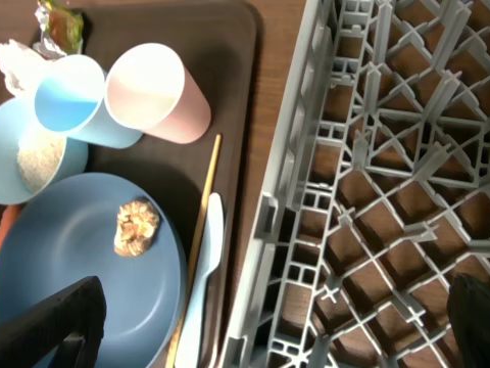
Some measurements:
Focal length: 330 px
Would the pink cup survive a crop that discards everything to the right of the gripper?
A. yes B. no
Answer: A.
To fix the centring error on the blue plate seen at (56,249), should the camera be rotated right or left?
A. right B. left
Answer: B.
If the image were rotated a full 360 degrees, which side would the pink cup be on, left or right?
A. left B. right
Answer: A.
